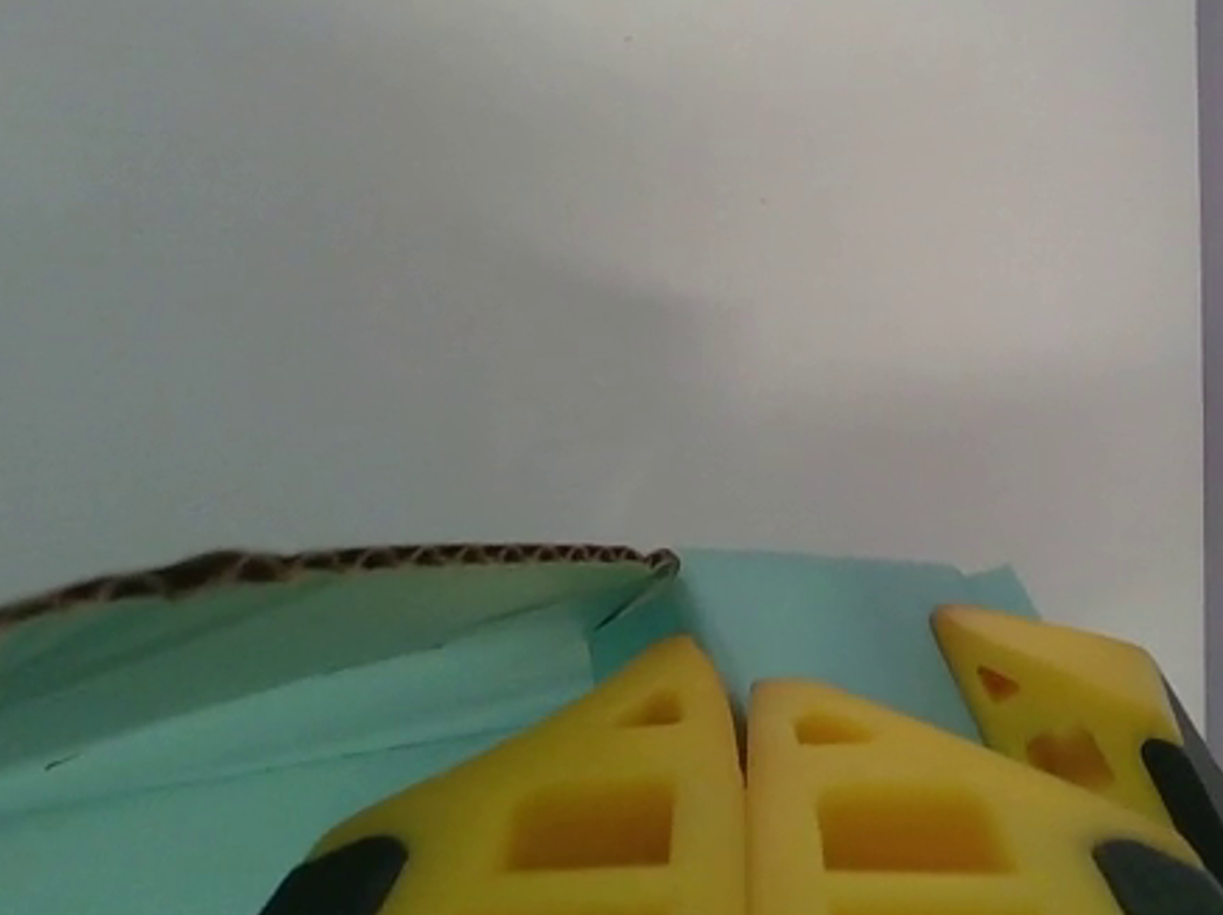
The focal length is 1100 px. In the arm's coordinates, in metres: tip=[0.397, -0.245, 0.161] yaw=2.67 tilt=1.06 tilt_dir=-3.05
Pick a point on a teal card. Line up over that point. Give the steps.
Teal card: at (174, 765)
Spot straight below the gripper: (17, 540)
Error right in the image ≈ 0.023 m
Error up in the image ≈ -0.042 m
Image right, in the arm's axes = (cos(yaw), sin(yaw)) = (cos(2.67), sin(2.67)) = (-0.891, 0.454)
Image up, in the arm's axes = (-sin(yaw), cos(yaw)) = (-0.454, -0.891)
Move = error right × image right + error up × image up = 0.023 × (-0.891, 0.454) + (-0.042) × (-0.454, -0.891) = (-0.001, 0.048) m
Goal = tip + move = (0.397, -0.245) + (-0.001, 0.048) = (0.396, -0.197) m
Distance to move = √((-0.001)² + 0.048²) = 0.048 m
Lined up before moving (within 0.02 m)? 0.048 ≥ 0.02, so no
